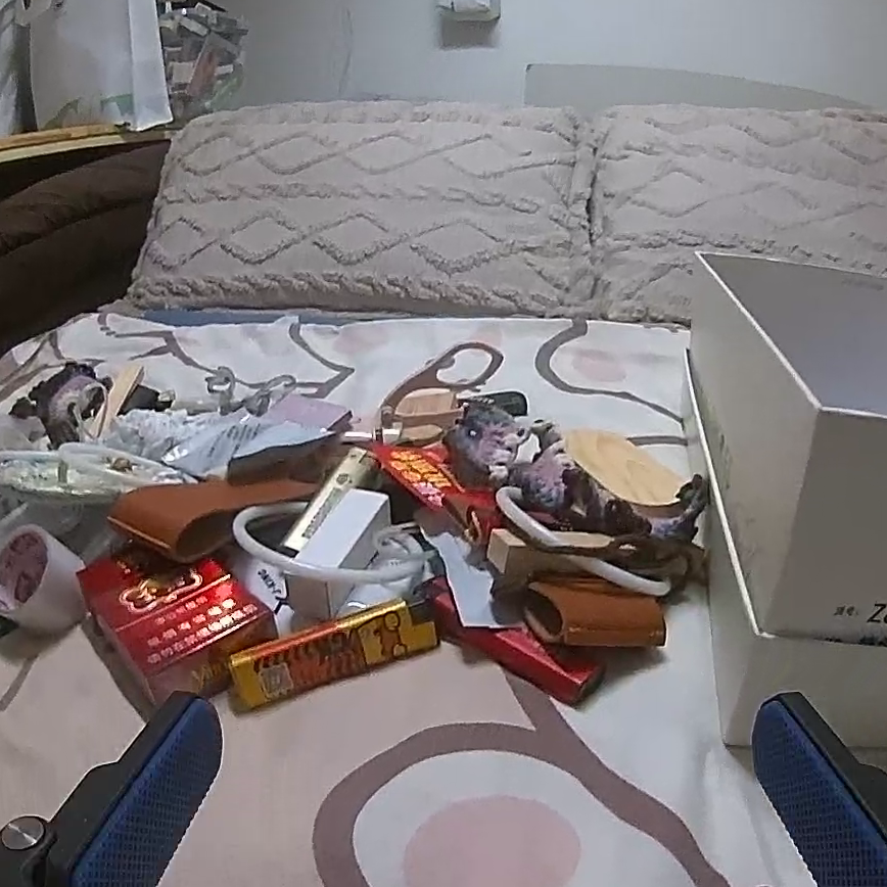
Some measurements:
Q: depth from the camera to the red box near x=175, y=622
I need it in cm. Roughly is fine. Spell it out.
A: Twenty-one centimetres.
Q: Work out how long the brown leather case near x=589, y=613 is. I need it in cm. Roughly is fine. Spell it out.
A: Five centimetres.
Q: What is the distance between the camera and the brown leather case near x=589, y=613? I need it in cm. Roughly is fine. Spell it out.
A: Twenty-one centimetres.
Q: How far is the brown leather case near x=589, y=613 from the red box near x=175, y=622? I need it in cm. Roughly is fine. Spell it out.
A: Fifteen centimetres.
